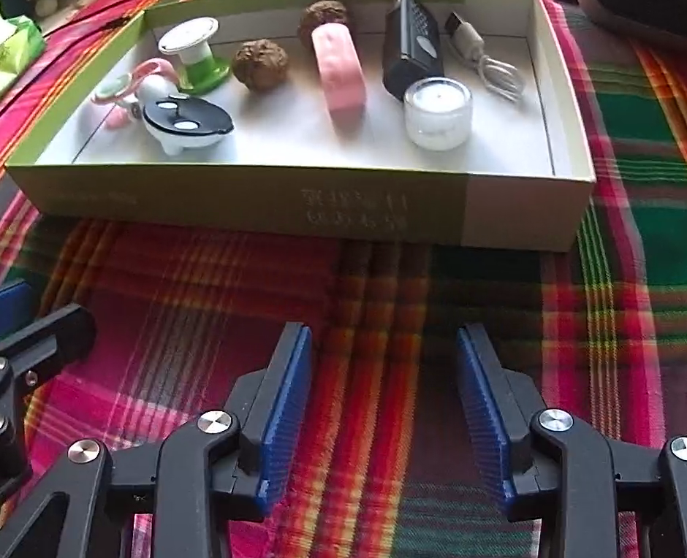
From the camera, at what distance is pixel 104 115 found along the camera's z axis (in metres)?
0.222

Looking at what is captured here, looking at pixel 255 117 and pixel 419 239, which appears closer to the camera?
pixel 419 239

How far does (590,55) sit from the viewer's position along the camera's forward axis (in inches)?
7.64

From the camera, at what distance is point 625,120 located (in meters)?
0.166

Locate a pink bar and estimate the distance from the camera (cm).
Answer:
[337, 75], 17.5 cm

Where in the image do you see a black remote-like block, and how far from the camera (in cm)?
(412,44), 17.1 cm

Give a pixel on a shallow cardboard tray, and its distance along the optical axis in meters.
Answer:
[309,200], 0.138 meters

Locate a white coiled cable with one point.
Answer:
[490,61]

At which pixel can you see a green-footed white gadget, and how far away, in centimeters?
(193, 50), 20.0 centimeters

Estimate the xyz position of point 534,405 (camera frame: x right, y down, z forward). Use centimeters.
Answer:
(3.8, 2.7, 8.3)

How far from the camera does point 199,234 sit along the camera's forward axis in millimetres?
167

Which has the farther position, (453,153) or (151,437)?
(453,153)

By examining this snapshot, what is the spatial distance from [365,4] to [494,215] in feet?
0.511

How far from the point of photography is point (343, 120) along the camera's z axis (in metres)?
0.188

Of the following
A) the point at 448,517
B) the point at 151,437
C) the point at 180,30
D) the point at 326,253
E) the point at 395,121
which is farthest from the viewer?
the point at 180,30

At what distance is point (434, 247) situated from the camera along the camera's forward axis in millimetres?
148

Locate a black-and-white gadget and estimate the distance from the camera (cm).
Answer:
[185, 127], 17.4 cm

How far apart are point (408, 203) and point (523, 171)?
5.9cm

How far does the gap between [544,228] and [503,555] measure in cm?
9.6

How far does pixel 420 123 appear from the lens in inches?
6.40

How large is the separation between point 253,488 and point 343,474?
0.050 meters

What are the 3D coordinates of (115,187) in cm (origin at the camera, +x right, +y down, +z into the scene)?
(-8.8, -3.2, 15.3)

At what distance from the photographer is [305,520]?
11.0 centimetres
